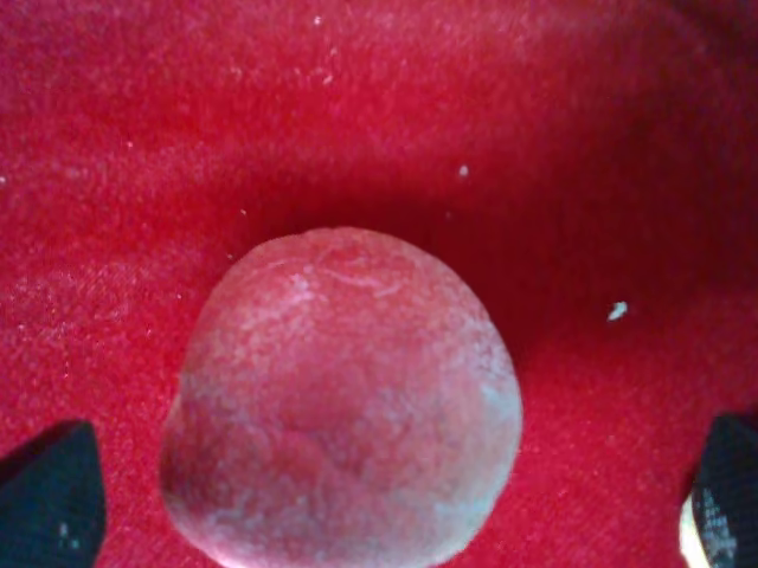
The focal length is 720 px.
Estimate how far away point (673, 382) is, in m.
0.19
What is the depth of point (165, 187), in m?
0.16
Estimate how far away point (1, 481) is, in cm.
9.8
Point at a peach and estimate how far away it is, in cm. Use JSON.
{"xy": [344, 426], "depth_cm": 11.2}
